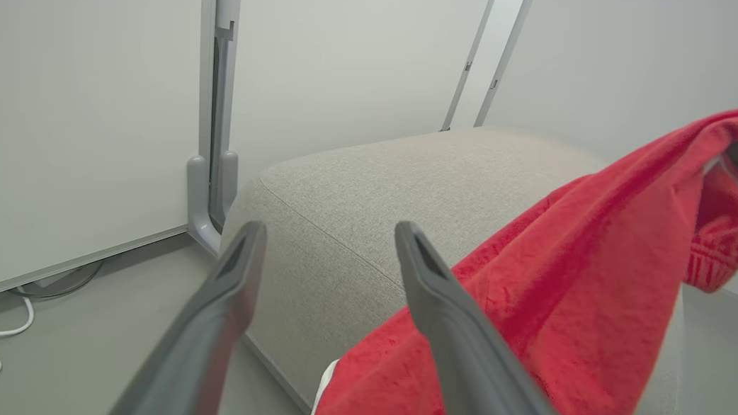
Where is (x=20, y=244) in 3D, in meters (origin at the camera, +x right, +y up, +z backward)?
(-0.557, -0.060, -0.498)

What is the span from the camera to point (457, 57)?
1292mm

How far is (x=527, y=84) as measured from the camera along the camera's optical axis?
126.0 centimetres

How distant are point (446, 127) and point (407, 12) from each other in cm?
62.6

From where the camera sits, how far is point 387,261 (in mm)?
357

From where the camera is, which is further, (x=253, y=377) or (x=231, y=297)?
(x=253, y=377)

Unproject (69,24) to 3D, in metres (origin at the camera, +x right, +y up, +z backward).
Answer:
(-0.410, 0.252, -0.430)

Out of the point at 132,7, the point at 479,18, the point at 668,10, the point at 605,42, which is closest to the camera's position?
the point at 132,7

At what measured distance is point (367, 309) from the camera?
0.343 m

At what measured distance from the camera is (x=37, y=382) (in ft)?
1.518

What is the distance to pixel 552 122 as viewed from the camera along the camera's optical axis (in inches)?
48.53

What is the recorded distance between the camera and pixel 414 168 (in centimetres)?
52.8

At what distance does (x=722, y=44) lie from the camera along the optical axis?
917mm

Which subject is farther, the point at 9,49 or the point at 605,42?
the point at 605,42

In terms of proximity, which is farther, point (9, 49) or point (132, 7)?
point (132, 7)

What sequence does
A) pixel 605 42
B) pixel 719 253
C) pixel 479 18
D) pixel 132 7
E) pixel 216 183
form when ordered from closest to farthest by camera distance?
pixel 719 253 < pixel 132 7 < pixel 216 183 < pixel 605 42 < pixel 479 18

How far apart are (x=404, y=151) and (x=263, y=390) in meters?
0.462

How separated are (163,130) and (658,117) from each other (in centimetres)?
130.3

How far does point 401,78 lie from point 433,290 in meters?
1.101

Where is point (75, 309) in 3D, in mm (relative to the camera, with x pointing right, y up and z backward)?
(-531, -187, -579)

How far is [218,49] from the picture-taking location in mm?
624

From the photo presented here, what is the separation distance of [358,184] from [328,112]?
52.6 cm

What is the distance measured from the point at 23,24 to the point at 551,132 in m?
1.369
